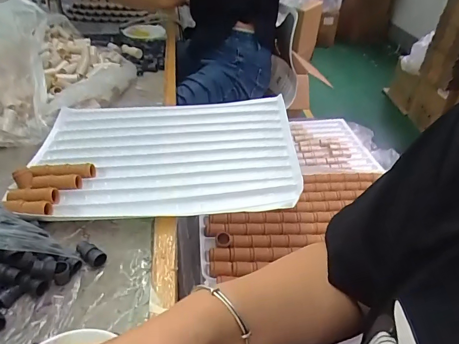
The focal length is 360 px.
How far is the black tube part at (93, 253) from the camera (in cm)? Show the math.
Edge pixels: (77, 244), (103, 264)
Physical span ≈ 4.3 cm
Span in the image = √((103 − 77)² + (264 − 244)²) = 33 px
Depth = focal length × physical span / span in the image = 360 × 4.3 / 33 = 46.9 cm
